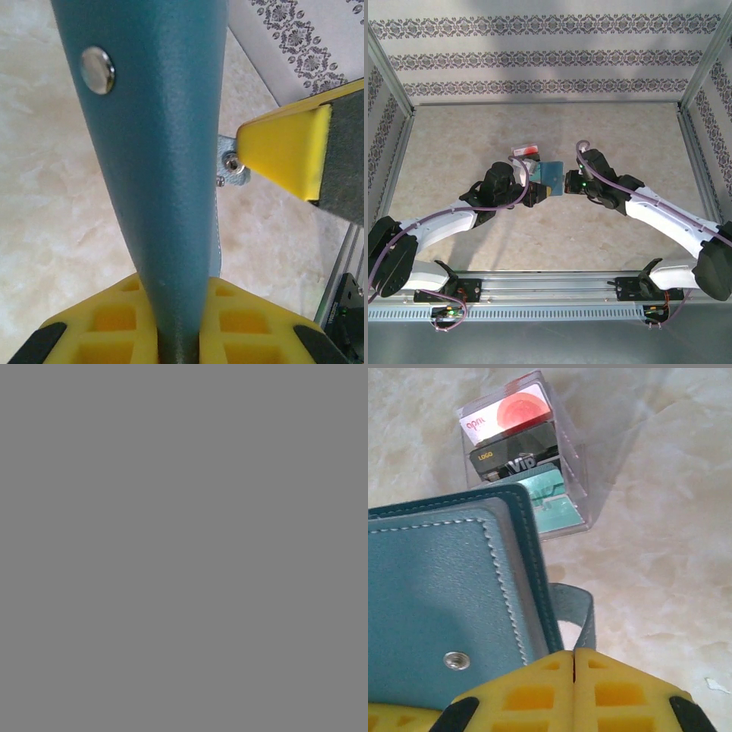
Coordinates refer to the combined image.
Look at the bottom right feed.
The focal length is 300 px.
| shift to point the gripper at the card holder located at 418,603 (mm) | left: 47; up: 19 |
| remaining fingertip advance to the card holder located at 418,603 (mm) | 6 |
